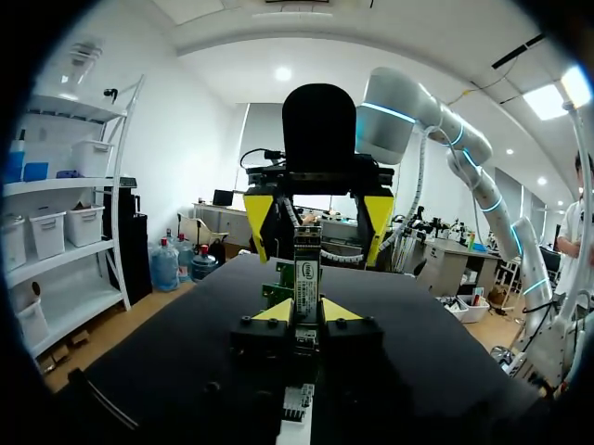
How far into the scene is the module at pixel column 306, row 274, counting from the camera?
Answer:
~0.102 m
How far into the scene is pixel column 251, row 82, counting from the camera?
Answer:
~2.153 m
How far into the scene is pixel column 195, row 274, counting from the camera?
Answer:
~1.471 m
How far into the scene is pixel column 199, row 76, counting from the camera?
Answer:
~1.726 m
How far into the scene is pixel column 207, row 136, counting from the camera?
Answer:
~2.460 m
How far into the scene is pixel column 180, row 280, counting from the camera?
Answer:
~1.605 m
